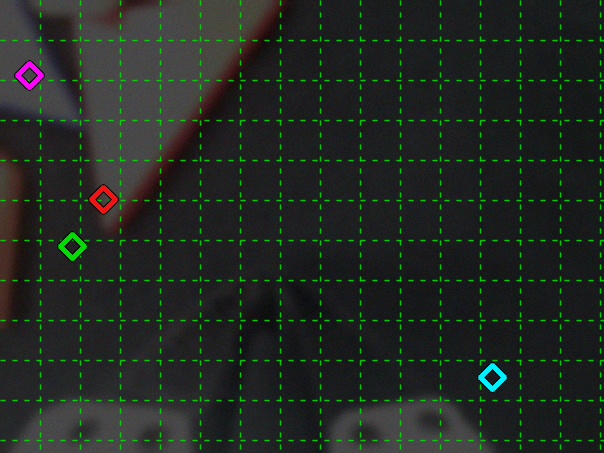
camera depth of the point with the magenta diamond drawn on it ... 13 cm
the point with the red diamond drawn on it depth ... 13 cm
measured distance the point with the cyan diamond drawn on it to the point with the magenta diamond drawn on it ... 17 cm
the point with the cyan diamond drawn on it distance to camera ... 14 cm
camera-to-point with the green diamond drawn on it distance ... 14 cm
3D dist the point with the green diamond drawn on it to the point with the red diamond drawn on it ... 2 cm
